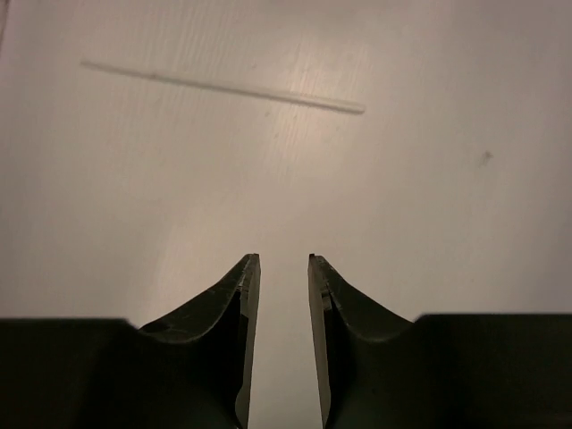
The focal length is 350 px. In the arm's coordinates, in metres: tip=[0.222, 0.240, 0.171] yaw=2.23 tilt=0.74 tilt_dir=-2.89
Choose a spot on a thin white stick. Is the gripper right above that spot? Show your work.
Thin white stick: pixel (344, 106)
Going straight down, the gripper lands at: (219, 203)
Offset right in the picture ≈ 0.117 m
Offset up in the picture ≈ 0.084 m
Picture right, in the arm's axes = (cos(yaw), sin(yaw)) = (cos(2.23), sin(2.23)) = (-0.612, 0.790)
Picture up, in the arm's axes = (-sin(yaw), cos(yaw)) = (-0.790, -0.612)
Move = offset right · picture right + offset up · picture up = 0.117 · (-0.612, 0.790) + 0.084 · (-0.790, -0.612) = (-0.138, 0.041) m
Goal = tip + move = (0.222, 0.240) + (-0.138, 0.041) = (0.084, 0.281) m
Distance to move = √((-0.138)² + 0.041²) = 0.144 m
Lined up (within 0.02 m)? 0.144 ≥ 0.02, so no
